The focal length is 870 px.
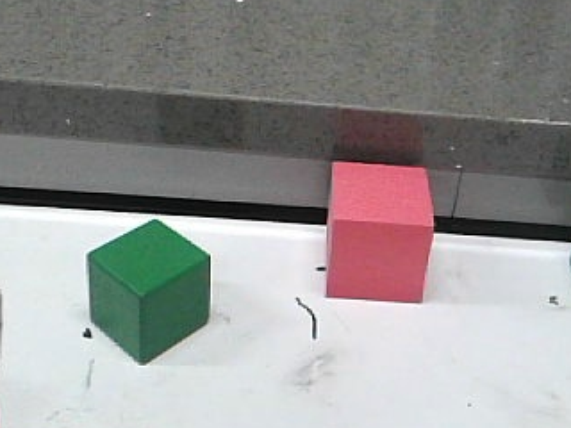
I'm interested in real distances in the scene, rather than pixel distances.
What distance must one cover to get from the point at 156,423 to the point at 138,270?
76mm

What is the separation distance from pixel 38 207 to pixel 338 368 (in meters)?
0.231

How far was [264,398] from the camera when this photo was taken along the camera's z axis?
47.1 centimetres

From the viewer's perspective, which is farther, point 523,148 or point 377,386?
point 523,148

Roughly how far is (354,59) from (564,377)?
239 millimetres

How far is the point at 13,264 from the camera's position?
1.784ft

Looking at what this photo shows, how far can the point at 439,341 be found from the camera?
510 mm

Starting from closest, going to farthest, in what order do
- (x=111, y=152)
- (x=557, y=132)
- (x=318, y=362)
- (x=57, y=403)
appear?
1. (x=57, y=403)
2. (x=318, y=362)
3. (x=557, y=132)
4. (x=111, y=152)

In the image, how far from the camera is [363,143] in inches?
21.64

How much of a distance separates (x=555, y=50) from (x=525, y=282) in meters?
0.177

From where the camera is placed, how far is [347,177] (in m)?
0.532

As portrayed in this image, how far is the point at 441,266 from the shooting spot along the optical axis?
0.562m

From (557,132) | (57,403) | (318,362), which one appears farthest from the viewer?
(557,132)

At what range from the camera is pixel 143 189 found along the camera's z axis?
0.590 meters

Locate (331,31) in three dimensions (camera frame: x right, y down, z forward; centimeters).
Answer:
(3.2, -13.1, 61.7)

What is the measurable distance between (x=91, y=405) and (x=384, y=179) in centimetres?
20.6

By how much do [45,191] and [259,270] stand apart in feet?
0.517

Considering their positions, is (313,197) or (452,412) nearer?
(452,412)

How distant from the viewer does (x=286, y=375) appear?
485 millimetres

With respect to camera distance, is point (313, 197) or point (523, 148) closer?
point (523, 148)

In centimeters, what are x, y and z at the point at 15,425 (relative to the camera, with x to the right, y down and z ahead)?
(-13.0, 10.0, 45.3)

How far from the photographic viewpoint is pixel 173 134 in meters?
0.556

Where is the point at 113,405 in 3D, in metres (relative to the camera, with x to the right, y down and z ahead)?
(-0.086, 0.094, 0.464)
